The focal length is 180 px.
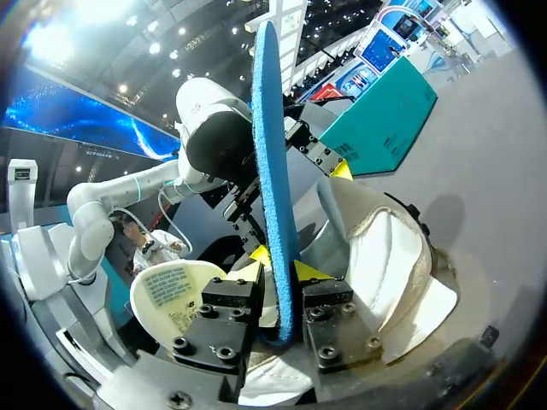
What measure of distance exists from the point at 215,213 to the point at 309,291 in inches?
105.35

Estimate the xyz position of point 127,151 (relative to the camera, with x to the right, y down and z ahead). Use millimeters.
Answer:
(-4821, -1471, 4242)

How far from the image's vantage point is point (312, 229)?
43.1 centimetres

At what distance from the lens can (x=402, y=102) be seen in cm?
27.2

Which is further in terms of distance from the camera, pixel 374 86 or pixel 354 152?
pixel 354 152

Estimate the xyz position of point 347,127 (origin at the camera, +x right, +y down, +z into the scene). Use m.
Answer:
(0.132, -0.130, 0.305)

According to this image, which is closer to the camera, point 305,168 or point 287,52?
point 305,168

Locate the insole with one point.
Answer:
(271, 171)

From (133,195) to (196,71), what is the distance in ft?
19.448

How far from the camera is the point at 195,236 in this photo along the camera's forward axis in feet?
8.378

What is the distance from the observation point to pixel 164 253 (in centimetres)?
126.1

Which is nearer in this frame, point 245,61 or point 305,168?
point 305,168

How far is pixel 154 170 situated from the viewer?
55.4 centimetres

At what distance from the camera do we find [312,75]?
6212mm

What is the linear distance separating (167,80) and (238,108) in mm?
5975

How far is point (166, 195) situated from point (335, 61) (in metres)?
8.220

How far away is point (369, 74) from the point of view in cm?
525.8

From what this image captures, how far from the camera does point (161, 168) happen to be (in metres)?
0.584
